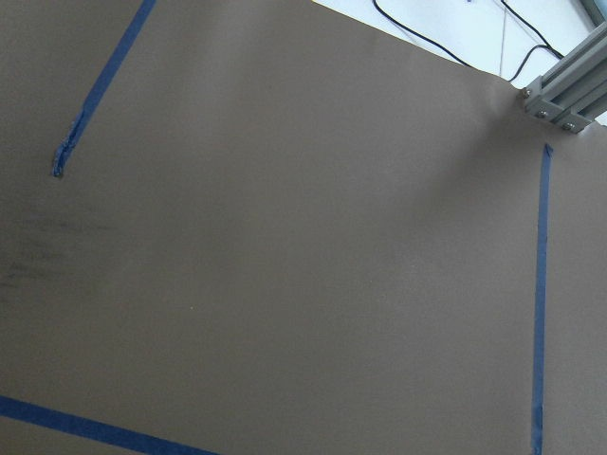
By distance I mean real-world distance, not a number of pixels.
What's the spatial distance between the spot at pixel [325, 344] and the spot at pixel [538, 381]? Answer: 175 mm
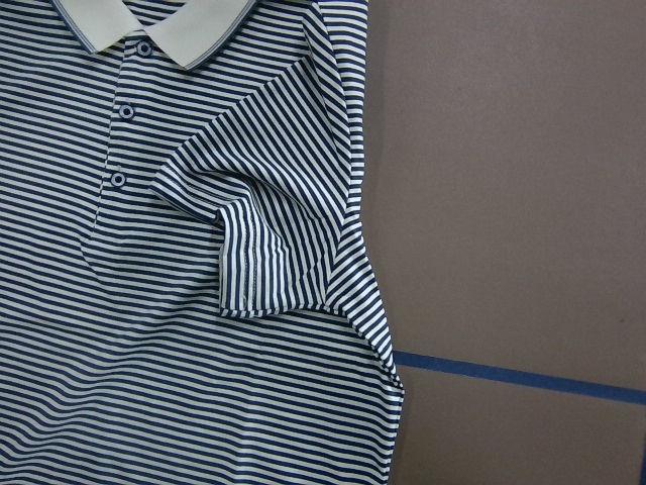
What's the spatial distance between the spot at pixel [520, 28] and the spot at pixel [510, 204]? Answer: 130 mm
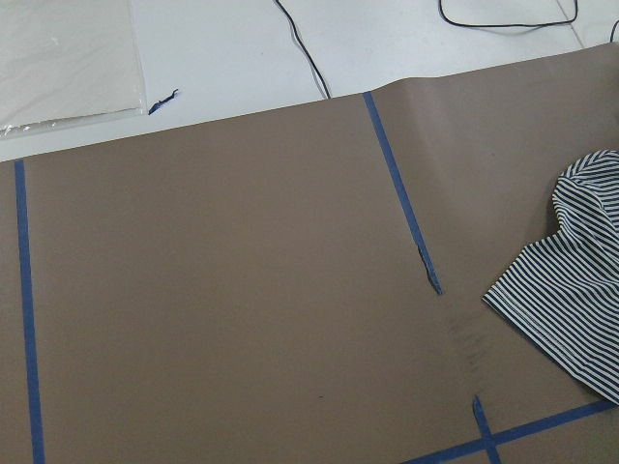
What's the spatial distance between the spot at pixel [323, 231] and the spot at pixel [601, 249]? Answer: 299 mm
